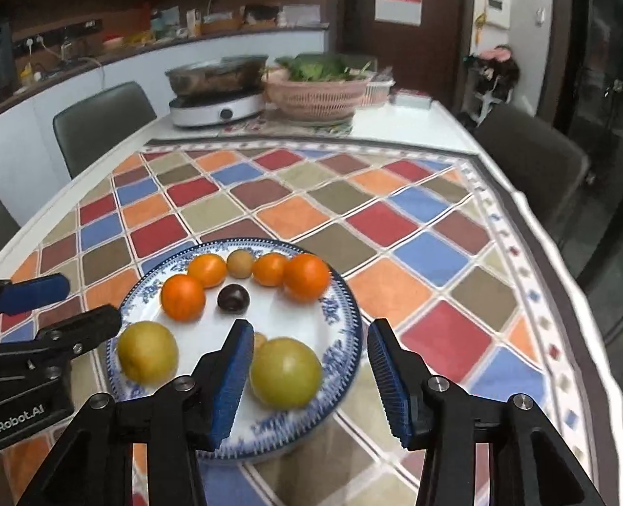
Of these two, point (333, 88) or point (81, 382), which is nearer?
point (81, 382)

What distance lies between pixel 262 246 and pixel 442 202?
0.839 ft

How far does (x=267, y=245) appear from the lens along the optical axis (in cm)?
30.2

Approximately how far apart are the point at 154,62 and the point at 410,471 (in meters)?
1.795

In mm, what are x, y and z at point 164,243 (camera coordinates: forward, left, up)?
(323, 172, 10)

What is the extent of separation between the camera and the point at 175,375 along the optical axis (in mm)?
202

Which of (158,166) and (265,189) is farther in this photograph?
(158,166)

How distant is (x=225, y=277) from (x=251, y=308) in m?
0.040

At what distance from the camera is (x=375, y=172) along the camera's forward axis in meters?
0.447

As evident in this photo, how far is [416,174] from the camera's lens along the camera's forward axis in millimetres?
448

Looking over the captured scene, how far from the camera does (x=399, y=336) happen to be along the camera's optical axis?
0.236 meters

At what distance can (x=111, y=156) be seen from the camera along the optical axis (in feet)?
1.800

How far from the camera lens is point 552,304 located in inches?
9.77

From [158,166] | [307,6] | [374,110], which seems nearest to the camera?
[158,166]

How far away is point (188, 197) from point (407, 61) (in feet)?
6.741

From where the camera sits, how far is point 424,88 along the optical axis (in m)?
1.868

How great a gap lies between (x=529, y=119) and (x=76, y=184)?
3.159 feet

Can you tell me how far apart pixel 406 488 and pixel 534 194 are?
51.5cm

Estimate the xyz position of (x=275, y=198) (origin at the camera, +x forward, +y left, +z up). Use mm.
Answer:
(392, 47, 72)

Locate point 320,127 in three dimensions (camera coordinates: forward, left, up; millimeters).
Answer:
(607, -18, 270)

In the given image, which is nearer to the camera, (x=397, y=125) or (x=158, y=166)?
(x=158, y=166)

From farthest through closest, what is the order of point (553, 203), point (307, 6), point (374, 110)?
point (307, 6) > point (374, 110) > point (553, 203)

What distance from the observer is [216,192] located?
40.6cm
